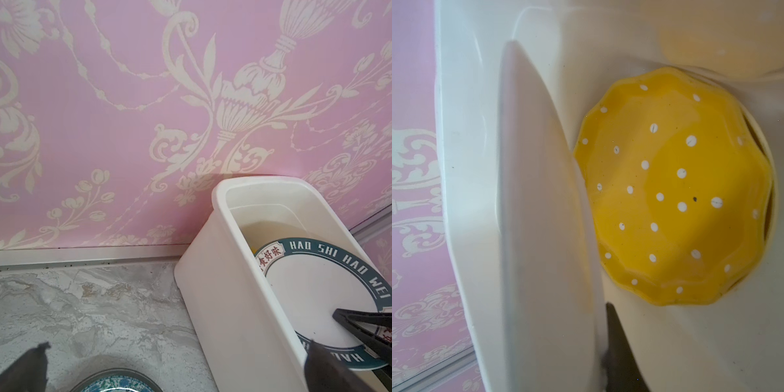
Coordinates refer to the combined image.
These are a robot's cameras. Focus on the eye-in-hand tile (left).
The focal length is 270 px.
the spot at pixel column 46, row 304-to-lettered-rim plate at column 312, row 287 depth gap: 5cm
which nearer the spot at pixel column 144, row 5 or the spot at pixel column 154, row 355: the spot at pixel column 144, row 5
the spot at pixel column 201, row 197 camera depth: 41cm
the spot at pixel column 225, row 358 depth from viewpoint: 34cm
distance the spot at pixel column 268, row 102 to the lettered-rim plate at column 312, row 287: 23cm
